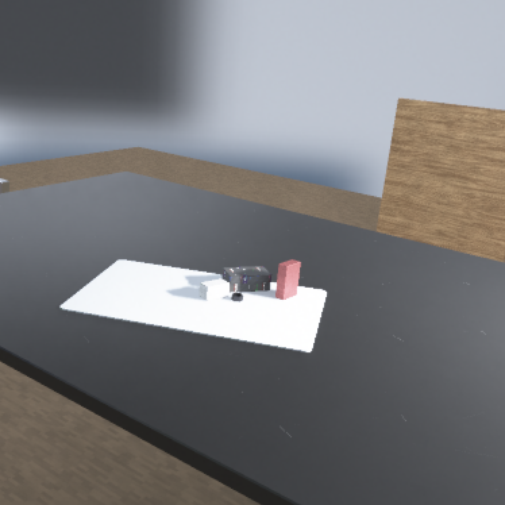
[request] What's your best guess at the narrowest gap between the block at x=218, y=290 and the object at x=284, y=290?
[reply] 88 mm
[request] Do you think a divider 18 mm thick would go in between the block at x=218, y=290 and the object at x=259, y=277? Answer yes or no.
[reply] no
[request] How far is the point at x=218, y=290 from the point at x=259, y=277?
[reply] 94 mm
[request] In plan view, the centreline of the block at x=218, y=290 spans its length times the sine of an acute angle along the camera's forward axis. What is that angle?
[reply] 38 degrees
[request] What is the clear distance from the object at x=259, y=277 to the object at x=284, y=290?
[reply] 28 mm
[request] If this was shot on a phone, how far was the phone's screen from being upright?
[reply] 18 degrees
